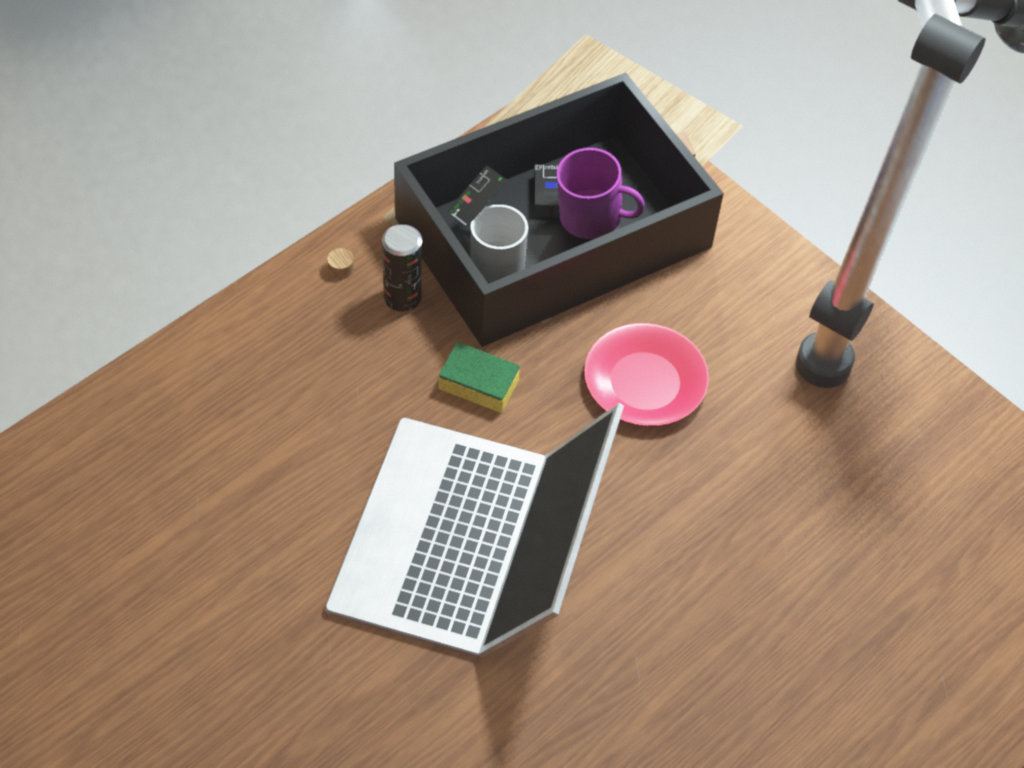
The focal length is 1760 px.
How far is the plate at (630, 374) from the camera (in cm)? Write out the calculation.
Physical span ≈ 16.6 cm
Endpoints: (585, 374), (707, 374)
Apparent span = 707 − 585 = 122 px
Depth = focal length × physical span / apparent span = 1760 × 16.6 / 122 = 239.5 cm
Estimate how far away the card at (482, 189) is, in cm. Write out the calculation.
Physical span ≈ 8.5 cm
Endpoints: (457, 219), (497, 173)
Apparent span = √((497 − 457)² + (219 − 173)²) = 61 px
Depth = focal length × physical span / apparent span = 1760 × 8.5 / 61 = 245.2 cm
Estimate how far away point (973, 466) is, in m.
2.346
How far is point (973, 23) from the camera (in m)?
3.719
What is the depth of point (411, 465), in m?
2.296
